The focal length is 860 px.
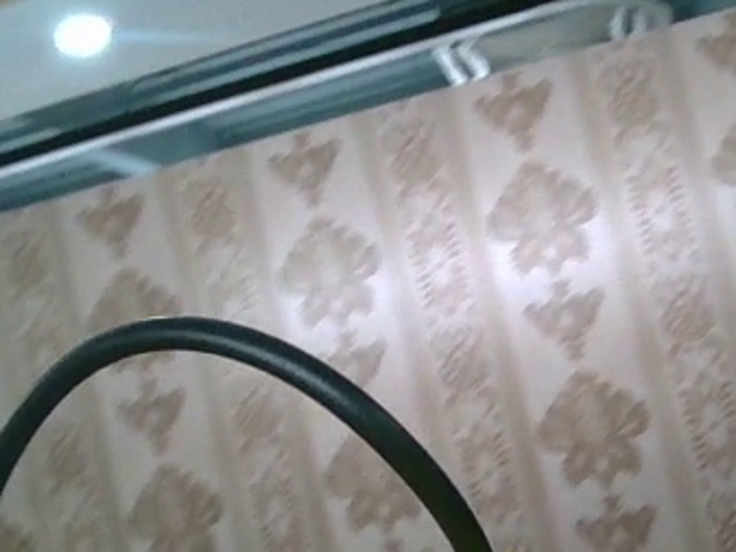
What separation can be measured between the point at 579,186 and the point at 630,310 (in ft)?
0.272

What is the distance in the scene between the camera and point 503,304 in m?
0.528

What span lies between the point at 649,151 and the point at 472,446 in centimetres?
21.3

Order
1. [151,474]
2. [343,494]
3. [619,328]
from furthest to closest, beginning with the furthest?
[151,474] → [343,494] → [619,328]

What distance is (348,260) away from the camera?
21.94 inches

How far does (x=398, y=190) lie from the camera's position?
1.805ft

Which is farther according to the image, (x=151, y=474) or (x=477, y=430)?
(x=151, y=474)

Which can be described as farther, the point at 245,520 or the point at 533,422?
the point at 245,520

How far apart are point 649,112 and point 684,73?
32 mm

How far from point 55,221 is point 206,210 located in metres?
0.111

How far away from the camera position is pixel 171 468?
0.585 m

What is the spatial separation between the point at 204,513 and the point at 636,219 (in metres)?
0.339

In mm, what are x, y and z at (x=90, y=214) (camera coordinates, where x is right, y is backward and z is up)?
(-188, -609, 42)

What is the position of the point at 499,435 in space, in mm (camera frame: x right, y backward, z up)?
(82, -525, -99)

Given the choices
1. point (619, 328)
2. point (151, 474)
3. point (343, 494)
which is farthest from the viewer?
point (151, 474)

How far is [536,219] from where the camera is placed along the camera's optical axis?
0.525 meters

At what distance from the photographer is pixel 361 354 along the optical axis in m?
0.552

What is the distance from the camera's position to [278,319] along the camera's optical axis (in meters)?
0.569

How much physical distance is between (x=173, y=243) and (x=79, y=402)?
128 mm

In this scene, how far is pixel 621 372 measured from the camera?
0.506 meters

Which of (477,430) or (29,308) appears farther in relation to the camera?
(29,308)

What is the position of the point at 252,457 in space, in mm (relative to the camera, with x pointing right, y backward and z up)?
(-74, -570, -118)

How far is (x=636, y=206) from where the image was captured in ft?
1.665
